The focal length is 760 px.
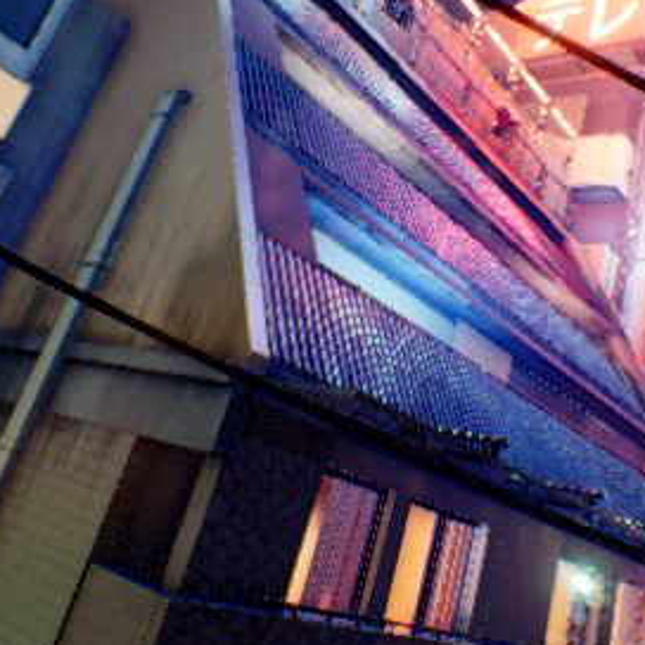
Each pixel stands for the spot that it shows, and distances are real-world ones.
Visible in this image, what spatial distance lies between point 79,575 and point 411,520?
5657 mm

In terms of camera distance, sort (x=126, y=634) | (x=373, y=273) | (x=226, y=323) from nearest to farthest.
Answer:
1. (x=126, y=634)
2. (x=226, y=323)
3. (x=373, y=273)

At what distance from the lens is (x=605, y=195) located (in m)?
29.1

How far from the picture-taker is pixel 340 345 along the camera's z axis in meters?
8.61

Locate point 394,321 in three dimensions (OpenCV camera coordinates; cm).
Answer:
(98, -8, 1009)

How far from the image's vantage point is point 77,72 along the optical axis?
11.4 m

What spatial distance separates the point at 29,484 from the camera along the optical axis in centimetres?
856

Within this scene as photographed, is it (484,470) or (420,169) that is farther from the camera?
(420,169)

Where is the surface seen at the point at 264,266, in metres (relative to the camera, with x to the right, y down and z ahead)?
(-0.59, -0.64, 8.13)

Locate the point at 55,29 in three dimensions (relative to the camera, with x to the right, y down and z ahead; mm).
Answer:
(-2944, -3285, 8289)

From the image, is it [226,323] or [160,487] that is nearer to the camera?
[226,323]

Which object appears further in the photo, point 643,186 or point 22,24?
point 643,186

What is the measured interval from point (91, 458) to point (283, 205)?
3442 millimetres

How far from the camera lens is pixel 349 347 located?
8.76 m

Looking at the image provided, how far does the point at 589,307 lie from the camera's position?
70.7 ft

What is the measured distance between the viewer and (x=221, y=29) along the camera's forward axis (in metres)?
9.98

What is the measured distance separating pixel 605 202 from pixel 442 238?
19.1 m

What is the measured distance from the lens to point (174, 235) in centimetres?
867

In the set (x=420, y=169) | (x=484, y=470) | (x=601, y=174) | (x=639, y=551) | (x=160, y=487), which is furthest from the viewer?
(x=601, y=174)

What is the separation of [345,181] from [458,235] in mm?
4104

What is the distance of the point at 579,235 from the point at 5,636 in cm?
2663

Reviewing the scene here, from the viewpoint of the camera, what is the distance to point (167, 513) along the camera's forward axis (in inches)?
323

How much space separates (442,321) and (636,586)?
29.7 ft
